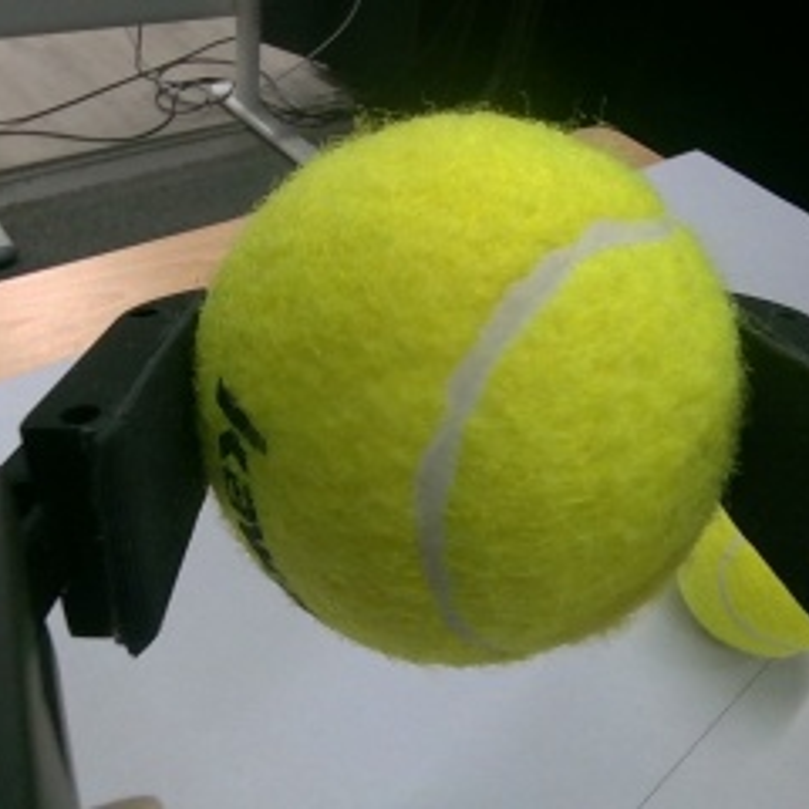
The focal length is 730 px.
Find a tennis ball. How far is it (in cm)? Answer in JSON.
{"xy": [470, 362], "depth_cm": 7.2}
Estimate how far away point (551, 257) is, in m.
0.074
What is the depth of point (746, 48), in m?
1.138
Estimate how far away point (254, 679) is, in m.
0.257
